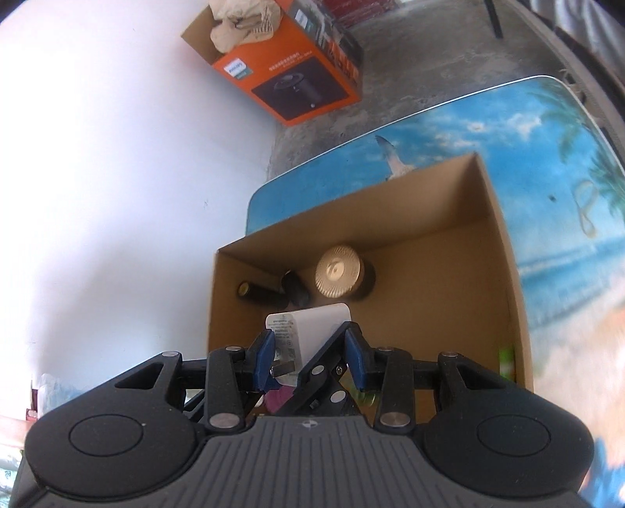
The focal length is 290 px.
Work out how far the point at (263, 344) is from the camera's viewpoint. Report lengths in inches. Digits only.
4.5

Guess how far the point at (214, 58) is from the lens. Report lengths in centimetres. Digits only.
90.3

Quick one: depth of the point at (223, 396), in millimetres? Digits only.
66

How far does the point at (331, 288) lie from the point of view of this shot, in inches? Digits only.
11.9

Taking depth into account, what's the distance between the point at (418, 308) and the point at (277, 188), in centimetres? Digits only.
31.2

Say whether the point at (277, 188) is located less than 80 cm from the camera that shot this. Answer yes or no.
yes

